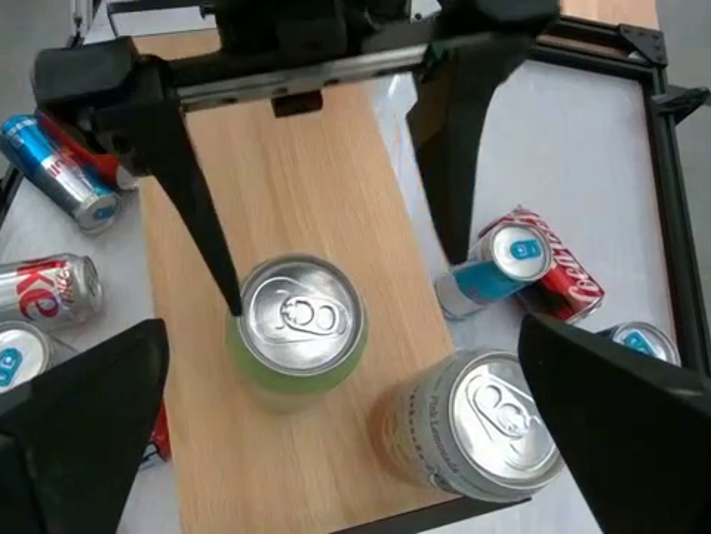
[INFO] the silver-pink can at (493,423) left-right offset from the jaws: right: 6.9 centimetres
[INFO] the green can at (298,327) lateral offset from jaws: left: 1.1 centimetres
[INFO] the green can at (298,327) ahead of fingertips along the gripper's axis: 8.3 centimetres
[INFO] required vertical TCP shift to the silver-pink can at (493,423), wrist frame: down: 7.4 centimetres
